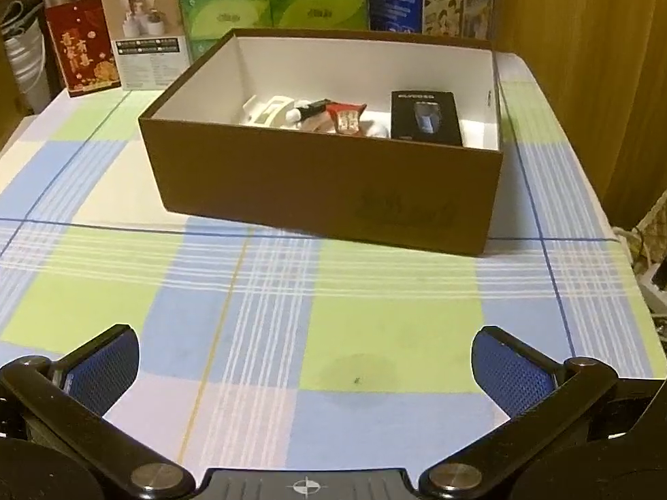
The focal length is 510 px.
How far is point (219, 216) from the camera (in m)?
0.536
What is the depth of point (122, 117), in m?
0.728
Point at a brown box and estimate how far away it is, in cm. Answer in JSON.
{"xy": [399, 193], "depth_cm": 44.9}
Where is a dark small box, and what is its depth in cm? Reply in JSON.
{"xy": [422, 116], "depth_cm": 57.9}
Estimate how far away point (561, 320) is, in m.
0.401
